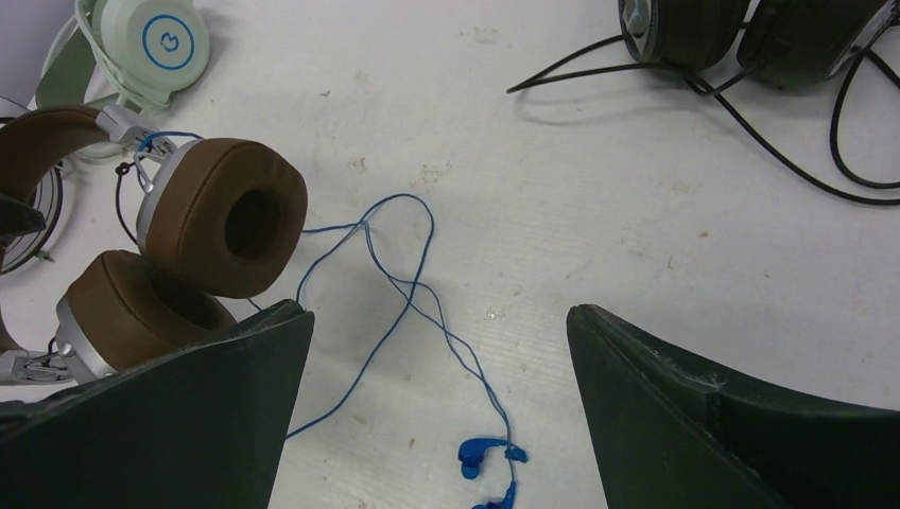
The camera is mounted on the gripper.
Which side of the black headphones at pixel (808,36) is its near side to the gripper, right or left, as the camera sees it?

left

When the black headphones at pixel (808,36) is pulled away from the brown headphones at pixel (223,207), which side of the black headphones at pixel (808,36) goes last, left or right?

left

If the brown headphones at pixel (223,207) were pushed sideways toward the image's middle, would it go left or right?

right

